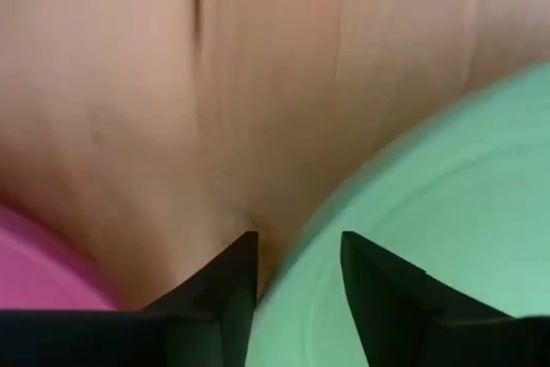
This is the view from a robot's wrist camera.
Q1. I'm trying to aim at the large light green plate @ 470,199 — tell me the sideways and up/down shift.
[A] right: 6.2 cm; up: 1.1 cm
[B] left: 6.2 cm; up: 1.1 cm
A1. [A]

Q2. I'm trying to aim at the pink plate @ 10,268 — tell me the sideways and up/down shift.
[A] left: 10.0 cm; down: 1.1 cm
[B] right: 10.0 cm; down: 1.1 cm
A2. [A]

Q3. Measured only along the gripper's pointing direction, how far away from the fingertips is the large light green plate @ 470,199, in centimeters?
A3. 1.2 cm

